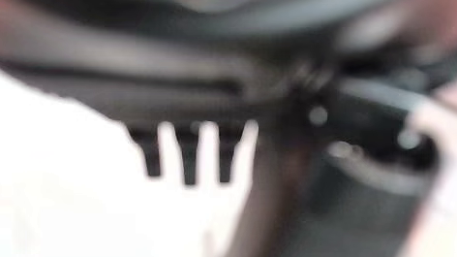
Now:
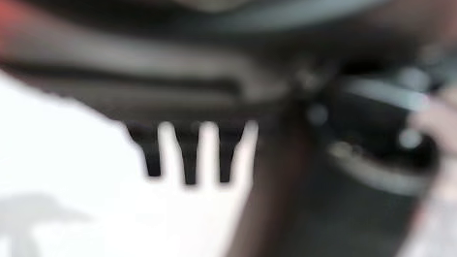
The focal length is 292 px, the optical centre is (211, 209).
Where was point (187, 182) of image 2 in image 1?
on the gripper
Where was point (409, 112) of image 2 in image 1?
on the gripper
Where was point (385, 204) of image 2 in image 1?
on the gripper
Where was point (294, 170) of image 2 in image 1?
on the gripper
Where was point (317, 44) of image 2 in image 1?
on the gripper
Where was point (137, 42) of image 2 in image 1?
on the gripper
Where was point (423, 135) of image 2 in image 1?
on the gripper
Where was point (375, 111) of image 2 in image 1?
on the gripper
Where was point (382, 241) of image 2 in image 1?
on the gripper
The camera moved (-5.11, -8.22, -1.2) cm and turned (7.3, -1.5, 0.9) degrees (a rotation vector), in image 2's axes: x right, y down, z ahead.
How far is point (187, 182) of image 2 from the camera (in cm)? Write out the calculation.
Match in image 1: it moves with the camera, so can't triangulate
Depth ≈ 20.6 cm
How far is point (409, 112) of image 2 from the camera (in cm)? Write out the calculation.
Match in image 1: it moves with the camera, so can't triangulate
Depth ≈ 6.6 cm
